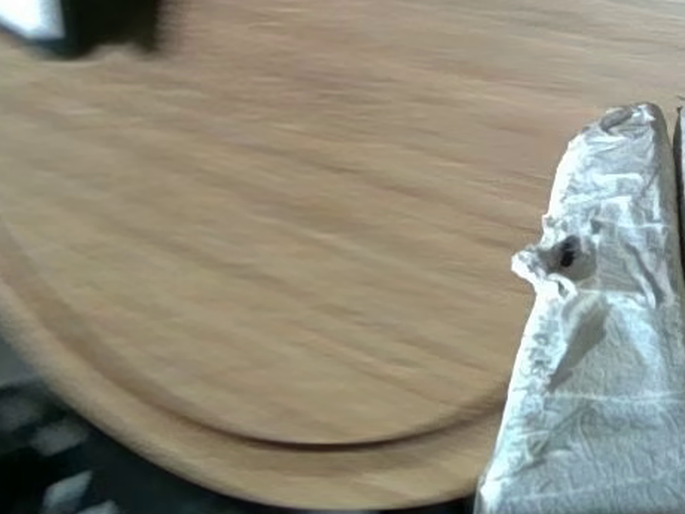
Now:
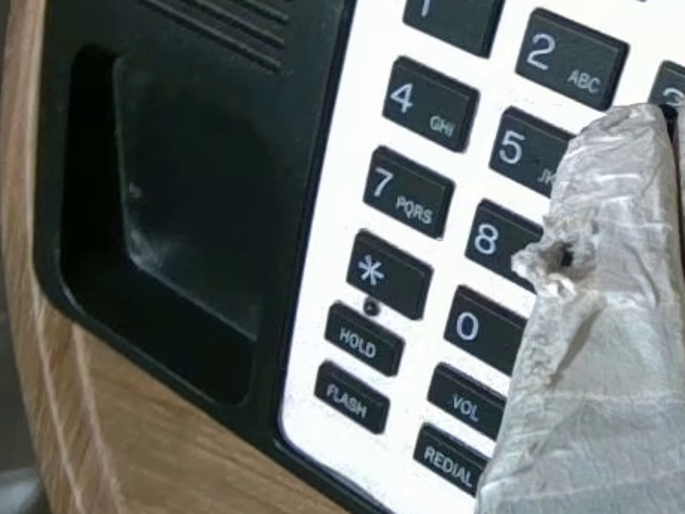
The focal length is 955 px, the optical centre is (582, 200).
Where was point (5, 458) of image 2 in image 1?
hidden
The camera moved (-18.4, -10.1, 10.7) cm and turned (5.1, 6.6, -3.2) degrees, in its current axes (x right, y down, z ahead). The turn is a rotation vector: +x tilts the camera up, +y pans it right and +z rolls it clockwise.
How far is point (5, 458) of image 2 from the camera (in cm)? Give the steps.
Match in image 1: hidden, so can't triangulate
Depth by eye ~ 54.2 cm
